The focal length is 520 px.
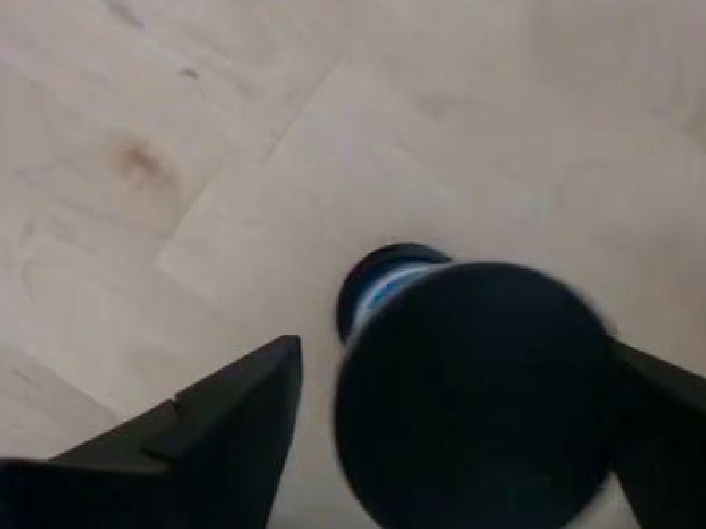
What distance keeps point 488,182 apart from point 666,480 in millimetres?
125

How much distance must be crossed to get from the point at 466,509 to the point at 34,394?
0.510 feet

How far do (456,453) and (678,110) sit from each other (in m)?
0.170

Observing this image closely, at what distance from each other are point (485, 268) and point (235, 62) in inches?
5.12

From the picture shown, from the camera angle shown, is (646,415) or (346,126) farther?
(346,126)

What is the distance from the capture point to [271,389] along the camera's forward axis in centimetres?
8.8

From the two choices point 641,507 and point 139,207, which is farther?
point 139,207

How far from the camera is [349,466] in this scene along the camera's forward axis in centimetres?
8.6

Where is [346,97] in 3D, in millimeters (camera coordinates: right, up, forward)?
(-2, 58, 180)

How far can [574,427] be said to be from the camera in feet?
0.286

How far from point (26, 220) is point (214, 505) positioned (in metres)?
0.147

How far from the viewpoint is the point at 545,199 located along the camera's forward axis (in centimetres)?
18.4

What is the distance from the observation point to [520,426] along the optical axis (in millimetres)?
86

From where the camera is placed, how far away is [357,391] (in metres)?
0.085

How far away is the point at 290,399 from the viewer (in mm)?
100

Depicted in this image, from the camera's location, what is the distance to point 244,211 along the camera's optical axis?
7.07 inches

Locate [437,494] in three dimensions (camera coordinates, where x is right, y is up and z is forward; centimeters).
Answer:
(1.4, -3.9, 8.6)

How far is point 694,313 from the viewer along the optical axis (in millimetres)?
188

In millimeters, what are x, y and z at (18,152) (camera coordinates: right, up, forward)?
(-109, 37, 175)

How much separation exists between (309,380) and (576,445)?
0.359 feet

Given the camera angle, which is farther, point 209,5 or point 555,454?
point 209,5
